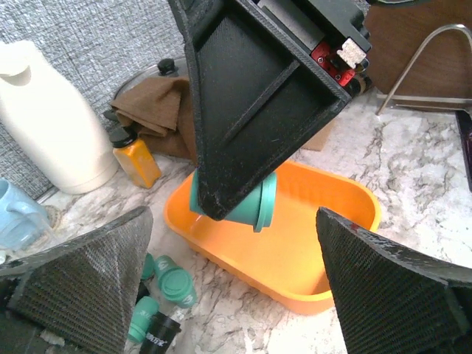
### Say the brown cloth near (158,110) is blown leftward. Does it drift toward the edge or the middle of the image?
the edge

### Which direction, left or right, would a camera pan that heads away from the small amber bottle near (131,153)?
right

